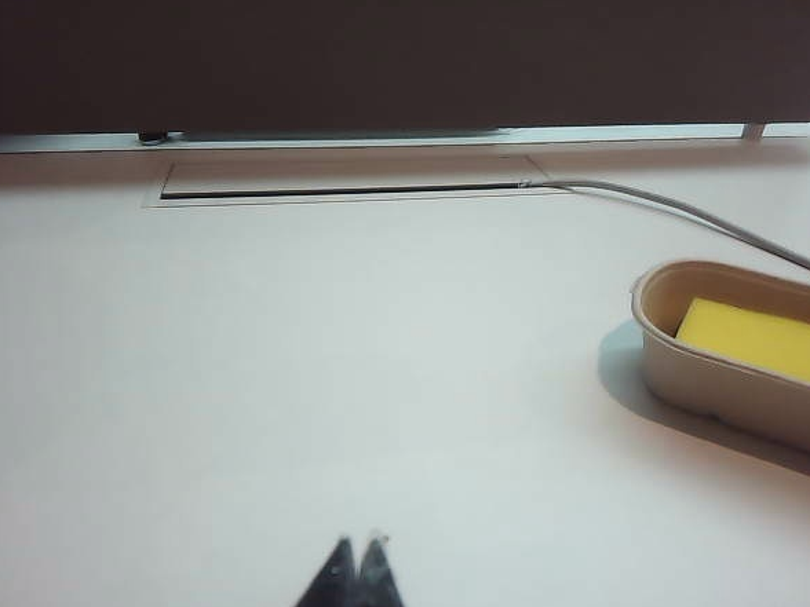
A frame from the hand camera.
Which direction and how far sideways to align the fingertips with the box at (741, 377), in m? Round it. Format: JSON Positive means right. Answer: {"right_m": 0.16}
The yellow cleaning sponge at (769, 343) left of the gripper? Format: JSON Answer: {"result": false}
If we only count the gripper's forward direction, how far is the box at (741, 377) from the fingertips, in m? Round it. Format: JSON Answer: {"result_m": 0.18}
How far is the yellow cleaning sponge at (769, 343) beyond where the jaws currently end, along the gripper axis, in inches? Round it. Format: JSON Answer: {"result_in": 9}
